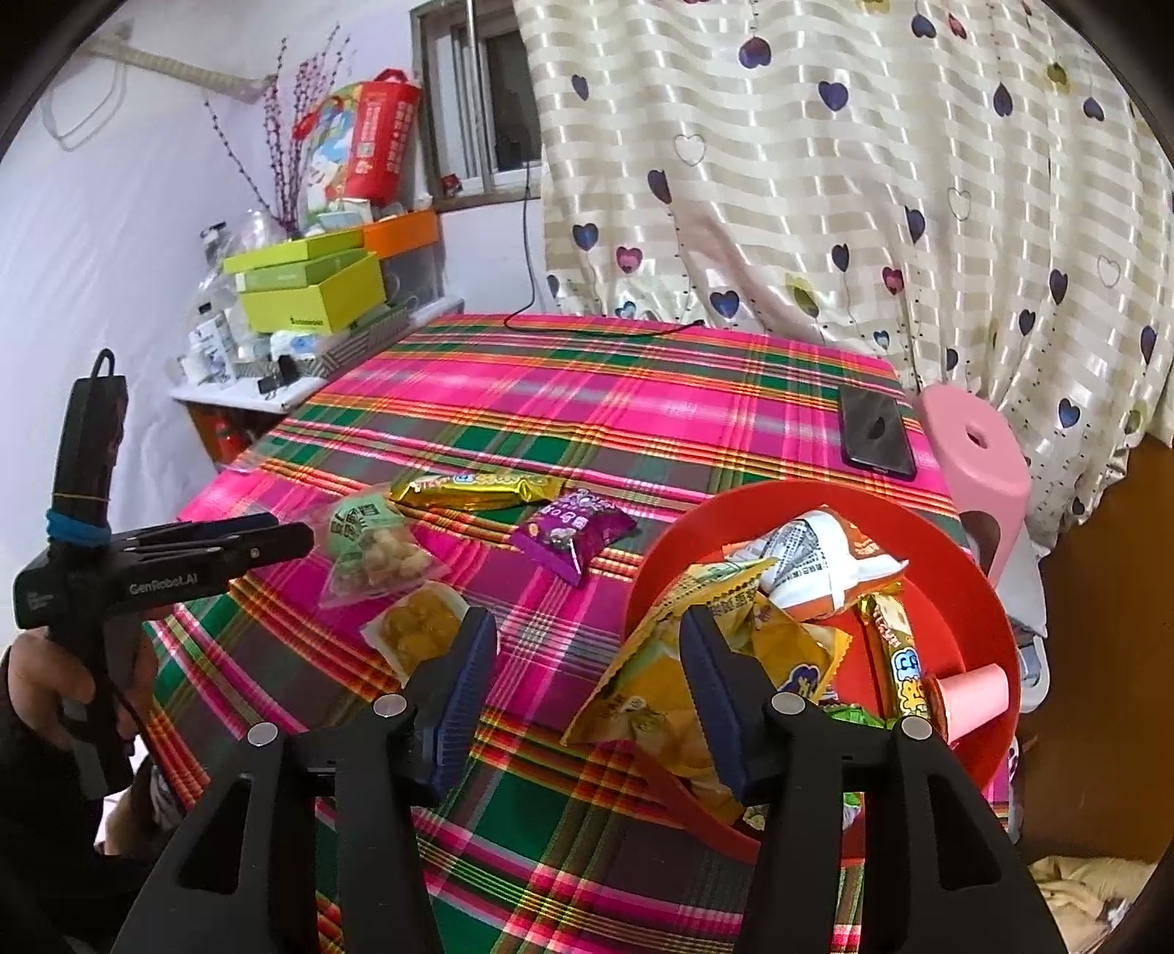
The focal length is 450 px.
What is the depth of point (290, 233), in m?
0.770
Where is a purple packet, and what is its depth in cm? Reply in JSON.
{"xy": [564, 534], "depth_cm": 26.6}
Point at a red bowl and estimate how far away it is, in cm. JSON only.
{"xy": [952, 604], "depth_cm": 20.6}
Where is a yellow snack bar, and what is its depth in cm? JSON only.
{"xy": [882, 610], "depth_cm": 20.3}
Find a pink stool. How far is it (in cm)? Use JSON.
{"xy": [963, 459], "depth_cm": 43.1}
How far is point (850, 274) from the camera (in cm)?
55.3
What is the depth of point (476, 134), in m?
0.719
